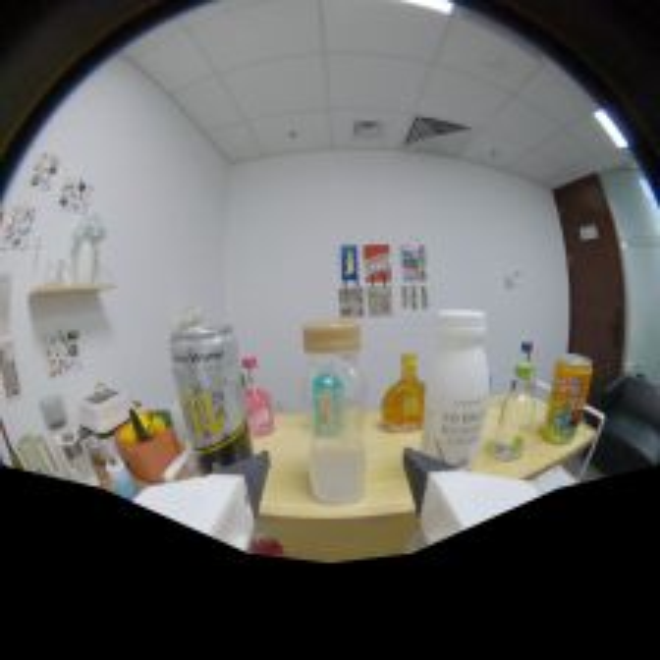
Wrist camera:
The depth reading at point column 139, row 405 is 72.7 cm.
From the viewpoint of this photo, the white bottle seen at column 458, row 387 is 15.9 cm away.
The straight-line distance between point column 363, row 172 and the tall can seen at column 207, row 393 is 221.6 cm.
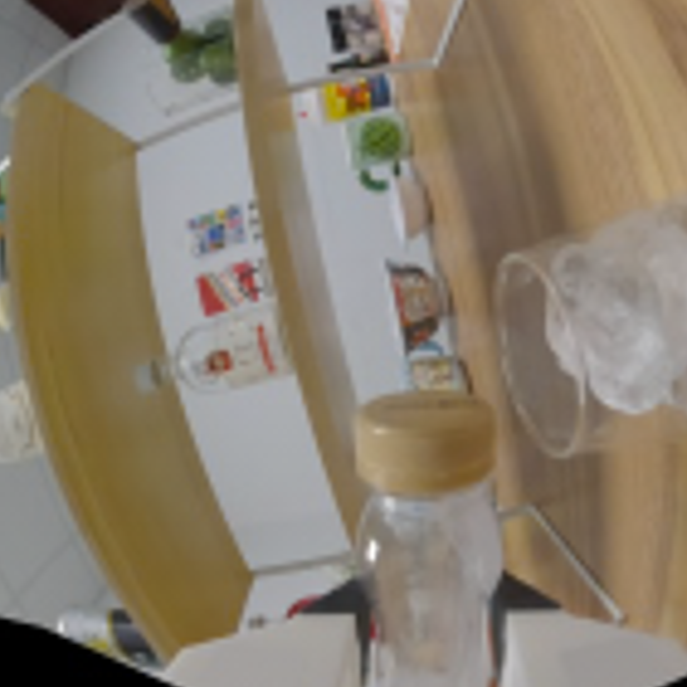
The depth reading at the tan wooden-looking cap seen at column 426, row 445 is 8.6 cm.
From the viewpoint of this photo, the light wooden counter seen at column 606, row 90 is 13.4 cm away.
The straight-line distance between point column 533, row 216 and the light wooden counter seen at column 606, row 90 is 12.4 cm.
